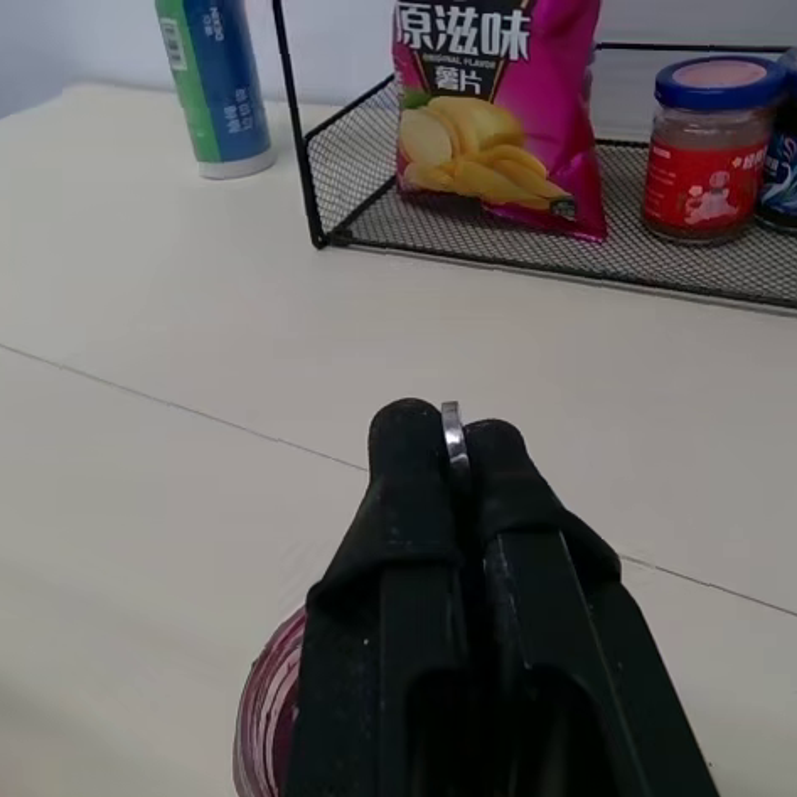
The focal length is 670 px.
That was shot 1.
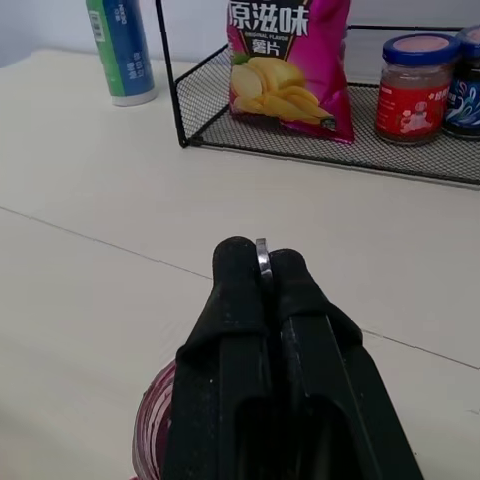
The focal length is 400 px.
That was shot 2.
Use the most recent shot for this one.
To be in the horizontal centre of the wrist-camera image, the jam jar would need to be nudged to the left.
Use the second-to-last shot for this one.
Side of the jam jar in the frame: right.
